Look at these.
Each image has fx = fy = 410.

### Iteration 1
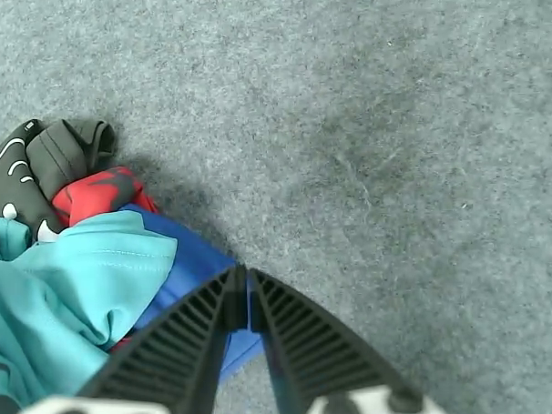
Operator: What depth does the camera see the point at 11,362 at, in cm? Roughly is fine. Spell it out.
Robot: seventeen centimetres
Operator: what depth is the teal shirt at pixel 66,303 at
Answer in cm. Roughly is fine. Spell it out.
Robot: twenty centimetres
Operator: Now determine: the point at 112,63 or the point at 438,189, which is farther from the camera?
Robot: the point at 112,63
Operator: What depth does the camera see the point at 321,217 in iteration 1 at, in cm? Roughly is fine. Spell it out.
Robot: twenty-eight centimetres

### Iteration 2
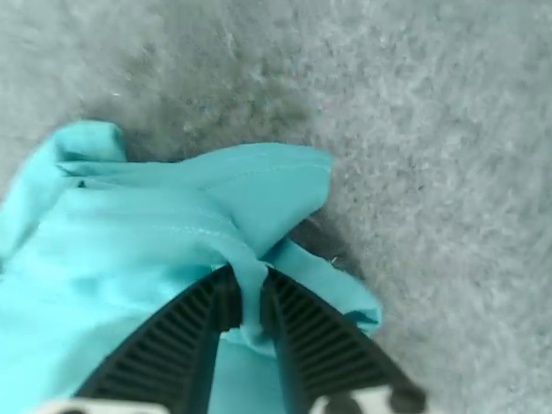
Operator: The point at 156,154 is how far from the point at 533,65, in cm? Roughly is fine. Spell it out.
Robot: sixteen centimetres
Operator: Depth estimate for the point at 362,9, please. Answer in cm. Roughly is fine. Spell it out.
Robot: seventeen centimetres

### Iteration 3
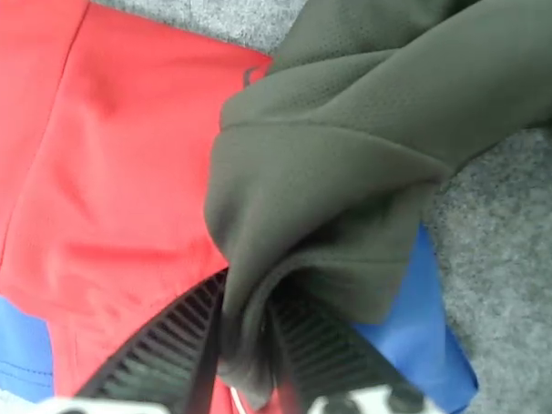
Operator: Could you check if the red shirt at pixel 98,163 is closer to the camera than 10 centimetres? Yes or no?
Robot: no
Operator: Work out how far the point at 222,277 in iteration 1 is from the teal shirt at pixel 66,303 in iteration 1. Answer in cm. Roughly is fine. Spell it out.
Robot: twelve centimetres
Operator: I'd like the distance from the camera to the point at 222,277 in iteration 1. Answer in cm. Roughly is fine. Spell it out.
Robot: thirteen centimetres
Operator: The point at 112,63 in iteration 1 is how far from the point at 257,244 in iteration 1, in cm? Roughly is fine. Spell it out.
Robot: eighteen centimetres
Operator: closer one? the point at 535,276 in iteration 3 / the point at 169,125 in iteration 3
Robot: the point at 169,125 in iteration 3
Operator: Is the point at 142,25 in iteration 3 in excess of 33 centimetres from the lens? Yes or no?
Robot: no
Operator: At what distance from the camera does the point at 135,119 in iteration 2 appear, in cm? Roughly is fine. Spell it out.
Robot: eighteen centimetres
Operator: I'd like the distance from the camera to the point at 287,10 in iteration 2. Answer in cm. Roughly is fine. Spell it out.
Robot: seventeen centimetres
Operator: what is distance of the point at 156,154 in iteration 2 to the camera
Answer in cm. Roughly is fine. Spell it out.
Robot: eighteen centimetres
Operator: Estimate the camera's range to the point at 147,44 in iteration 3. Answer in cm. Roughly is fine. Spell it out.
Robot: sixteen centimetres
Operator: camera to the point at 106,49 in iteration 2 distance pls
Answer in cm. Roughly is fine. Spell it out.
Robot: eighteen centimetres
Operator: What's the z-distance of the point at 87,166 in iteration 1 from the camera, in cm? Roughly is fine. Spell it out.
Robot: twenty-seven centimetres
